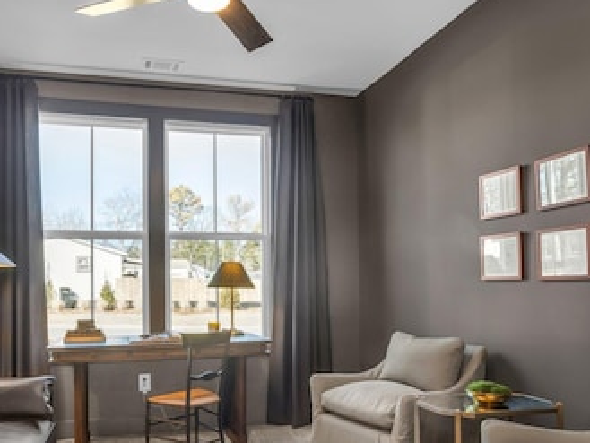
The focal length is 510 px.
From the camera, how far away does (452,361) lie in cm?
296

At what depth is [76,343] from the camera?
3355mm

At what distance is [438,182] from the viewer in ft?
12.1

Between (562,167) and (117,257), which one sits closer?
(562,167)

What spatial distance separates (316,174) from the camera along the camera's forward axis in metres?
4.49

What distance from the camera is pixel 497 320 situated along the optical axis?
307 centimetres

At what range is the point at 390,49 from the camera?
398 centimetres

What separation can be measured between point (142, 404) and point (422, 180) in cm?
271

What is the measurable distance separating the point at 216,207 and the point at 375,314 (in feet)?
5.31

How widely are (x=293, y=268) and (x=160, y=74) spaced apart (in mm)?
1867

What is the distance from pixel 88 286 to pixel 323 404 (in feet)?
7.04

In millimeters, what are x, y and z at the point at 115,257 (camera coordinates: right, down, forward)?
(-1472, 294, 4025)

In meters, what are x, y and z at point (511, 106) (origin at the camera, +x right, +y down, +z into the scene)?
(1.17, -0.61, 3.11)

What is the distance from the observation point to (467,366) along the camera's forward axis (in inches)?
117

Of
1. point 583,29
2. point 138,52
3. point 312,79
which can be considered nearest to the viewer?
point 583,29

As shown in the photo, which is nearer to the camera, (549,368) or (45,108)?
(549,368)

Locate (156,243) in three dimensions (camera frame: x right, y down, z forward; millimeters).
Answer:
(-1138, 181, 4084)

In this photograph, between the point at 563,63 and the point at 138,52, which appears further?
the point at 138,52

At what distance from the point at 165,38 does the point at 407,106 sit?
183 centimetres

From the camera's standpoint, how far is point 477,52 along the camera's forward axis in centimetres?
340

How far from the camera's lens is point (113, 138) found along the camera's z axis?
4149 mm

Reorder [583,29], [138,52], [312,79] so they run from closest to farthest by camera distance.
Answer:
[583,29]
[138,52]
[312,79]

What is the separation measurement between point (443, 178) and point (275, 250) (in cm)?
142
